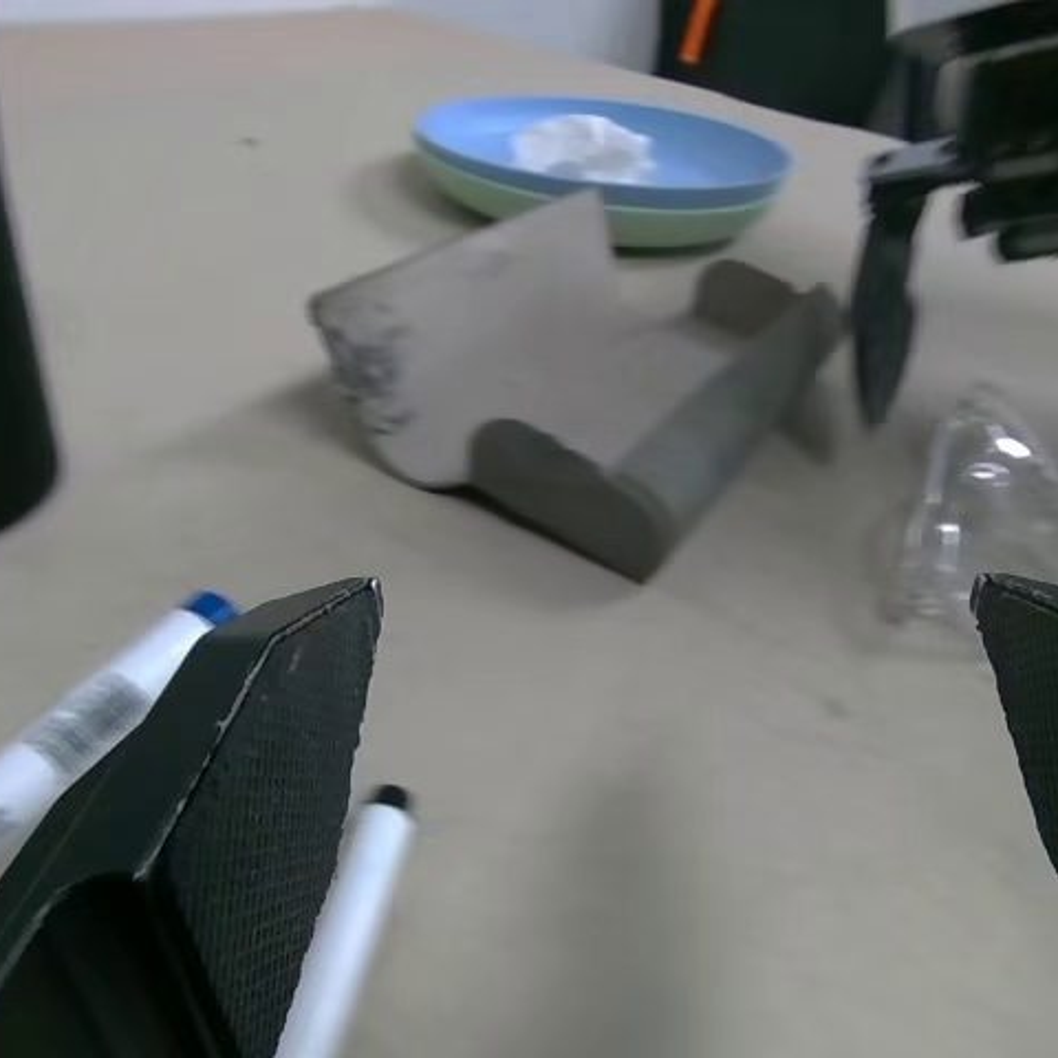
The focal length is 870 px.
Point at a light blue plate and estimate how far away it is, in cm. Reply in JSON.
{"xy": [715, 164], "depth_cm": 45.8}
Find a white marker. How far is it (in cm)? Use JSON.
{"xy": [3, 799], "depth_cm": 13.4}
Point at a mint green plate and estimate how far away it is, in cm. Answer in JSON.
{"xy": [644, 225], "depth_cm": 36.6}
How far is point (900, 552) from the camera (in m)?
0.23
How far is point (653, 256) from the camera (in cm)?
38.8
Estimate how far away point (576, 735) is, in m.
0.17
